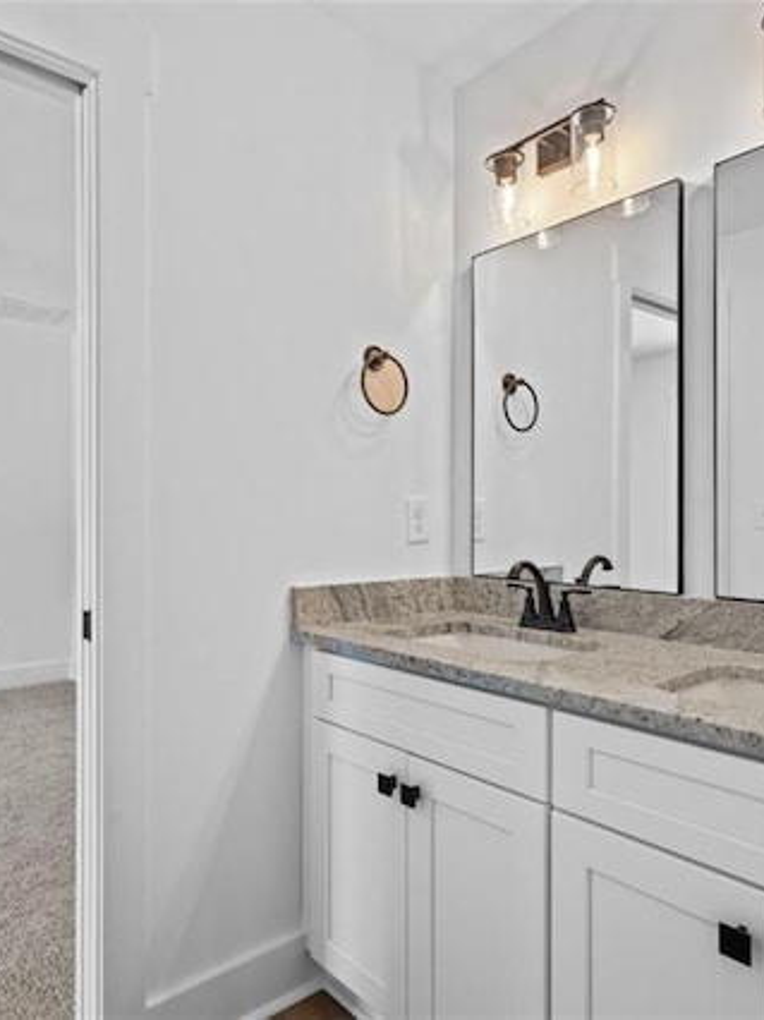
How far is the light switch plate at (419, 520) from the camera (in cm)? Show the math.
Edges: (416, 496), (418, 544)
Real size ~ 13.6 cm
Apparent size = sqrt((418 - 416)**2 + (544 - 496)**2) = 48 px
Focal length ~ 760 px
Distance = focal length * real size / apparent size = 760 * 13.6 / 48 = 215.3 cm
